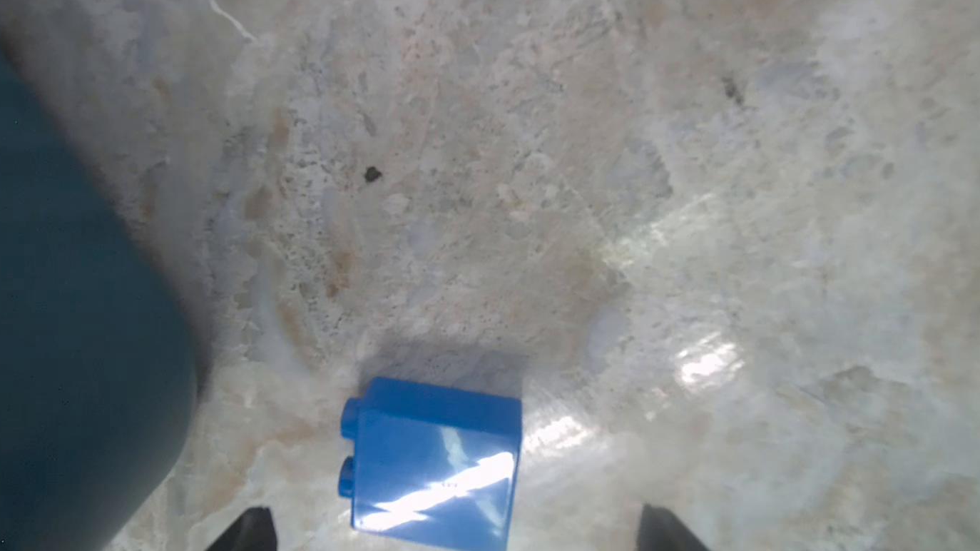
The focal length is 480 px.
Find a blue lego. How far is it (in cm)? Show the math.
Position in the image: (428, 477)
Edges: (354, 453), (515, 479)
Size in the image = sqrt((515 - 354)^2 + (479 - 453)^2) = 163 px
Real size ≈ 3.7 cm
Distance from the camera = focal length * real size / size in the image = 480 * 3.7 / 163 = 10.9 cm
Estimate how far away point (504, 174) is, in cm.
10.9
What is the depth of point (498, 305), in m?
0.116
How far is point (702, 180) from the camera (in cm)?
10.3
